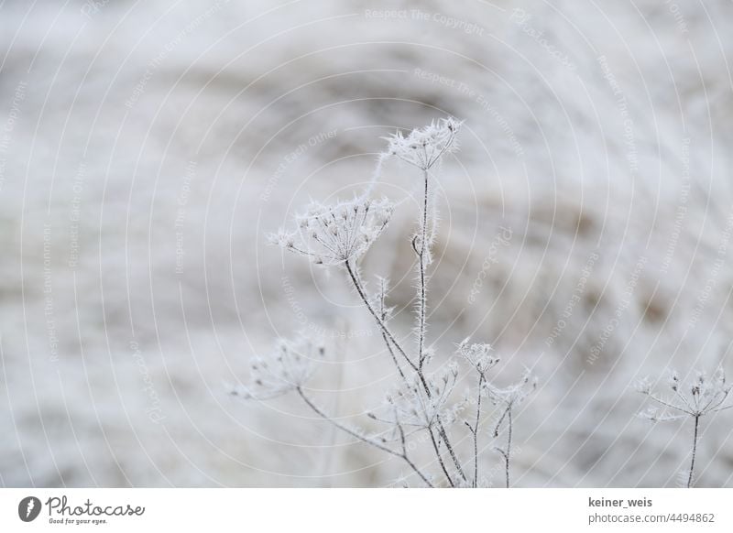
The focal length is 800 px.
[request] Depth-wise, which is further back, the point at <471, 212> or the dried plant stem at pixel <415, 369>?
[reply] The point at <471, 212>.
[request] distance camera the curved stem at pixel <421, 274>
[reply] Approximately 39.8 cm.
[request] What's the length of the vector from the point at <536, 300> to the point at <460, 168>?
[reply] Approximately 8.7 cm.
[request] Please determine how far apart the dried plant stem at pixel <415, 369> and the curved stem at pixel <421, 274> are.
[reply] Approximately 4.9 cm.
[request] How far is it from the point at <257, 301> over to the small side branch at pixel <364, 438>?
[reply] Approximately 12.2 cm.
[request] what depth is the small side branch at pixel <364, 438> at
[reply] Approximately 35.8 cm.
[request] i need the depth for the point at <257, 301>
[reply] Approximately 44.8 cm.
